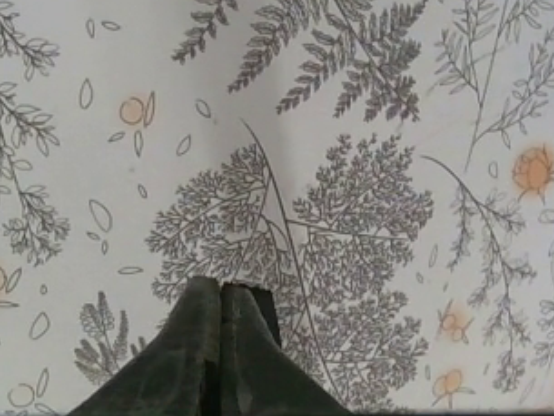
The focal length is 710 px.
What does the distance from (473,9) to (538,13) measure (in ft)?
0.098

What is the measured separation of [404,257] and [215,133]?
9.3 cm

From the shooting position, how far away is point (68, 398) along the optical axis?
0.222m

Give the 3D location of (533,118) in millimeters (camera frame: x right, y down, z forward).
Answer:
(95, -33, 274)

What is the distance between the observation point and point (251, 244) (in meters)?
0.235

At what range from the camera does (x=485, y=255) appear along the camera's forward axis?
0.942 ft

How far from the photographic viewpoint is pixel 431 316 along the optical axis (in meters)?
0.286

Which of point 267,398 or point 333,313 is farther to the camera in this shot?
point 333,313

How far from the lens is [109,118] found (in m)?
0.198

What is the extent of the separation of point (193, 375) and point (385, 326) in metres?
0.192

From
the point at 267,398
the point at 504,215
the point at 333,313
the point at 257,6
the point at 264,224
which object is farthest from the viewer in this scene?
the point at 504,215

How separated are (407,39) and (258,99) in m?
0.056

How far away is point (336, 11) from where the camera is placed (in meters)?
0.221

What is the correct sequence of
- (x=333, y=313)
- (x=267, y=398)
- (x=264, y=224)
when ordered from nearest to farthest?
(x=267, y=398) → (x=264, y=224) → (x=333, y=313)

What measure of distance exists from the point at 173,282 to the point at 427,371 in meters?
0.124

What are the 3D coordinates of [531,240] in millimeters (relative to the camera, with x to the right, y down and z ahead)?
(102, 13, 297)

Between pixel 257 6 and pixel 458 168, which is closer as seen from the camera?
pixel 257 6

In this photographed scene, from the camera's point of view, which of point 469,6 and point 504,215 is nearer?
point 469,6

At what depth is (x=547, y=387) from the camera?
33.6 centimetres

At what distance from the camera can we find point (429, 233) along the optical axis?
0.885 feet

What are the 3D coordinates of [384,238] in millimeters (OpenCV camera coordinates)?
(38, 11, 260)

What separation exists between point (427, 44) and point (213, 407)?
0.184 meters

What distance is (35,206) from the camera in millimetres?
196
